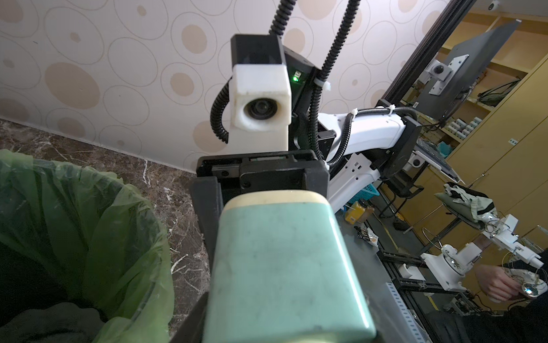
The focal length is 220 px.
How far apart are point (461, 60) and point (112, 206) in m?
0.877

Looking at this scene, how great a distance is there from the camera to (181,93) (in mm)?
625

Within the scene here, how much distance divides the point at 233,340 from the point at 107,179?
0.243 meters

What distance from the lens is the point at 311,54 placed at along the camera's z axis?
611 mm

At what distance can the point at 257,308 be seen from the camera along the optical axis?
68 millimetres

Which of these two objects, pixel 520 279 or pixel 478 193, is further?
pixel 478 193

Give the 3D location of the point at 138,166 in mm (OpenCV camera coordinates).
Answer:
(-356, -12, 612)

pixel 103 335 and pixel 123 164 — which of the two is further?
pixel 123 164

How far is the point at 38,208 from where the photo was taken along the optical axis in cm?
23.6

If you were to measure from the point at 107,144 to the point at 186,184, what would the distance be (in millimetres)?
258

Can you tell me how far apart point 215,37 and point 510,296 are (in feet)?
3.762

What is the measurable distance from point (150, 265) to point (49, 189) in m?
0.125

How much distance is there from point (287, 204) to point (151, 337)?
0.530ft

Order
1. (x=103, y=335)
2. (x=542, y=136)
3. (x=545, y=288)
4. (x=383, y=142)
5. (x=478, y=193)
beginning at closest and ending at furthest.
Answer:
(x=103, y=335), (x=383, y=142), (x=545, y=288), (x=478, y=193), (x=542, y=136)

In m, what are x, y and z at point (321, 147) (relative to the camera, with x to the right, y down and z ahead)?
(0.069, -0.032, 0.313)

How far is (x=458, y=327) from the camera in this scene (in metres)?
0.769

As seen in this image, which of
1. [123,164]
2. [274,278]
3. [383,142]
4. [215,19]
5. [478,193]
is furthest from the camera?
[478,193]

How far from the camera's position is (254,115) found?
5.64 inches

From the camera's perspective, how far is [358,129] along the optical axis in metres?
0.359

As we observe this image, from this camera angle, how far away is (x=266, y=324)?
0.064 m

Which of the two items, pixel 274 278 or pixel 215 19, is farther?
pixel 215 19

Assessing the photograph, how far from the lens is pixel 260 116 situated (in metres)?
0.145

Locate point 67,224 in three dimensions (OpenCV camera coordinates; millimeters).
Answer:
(-215, 52, 245)
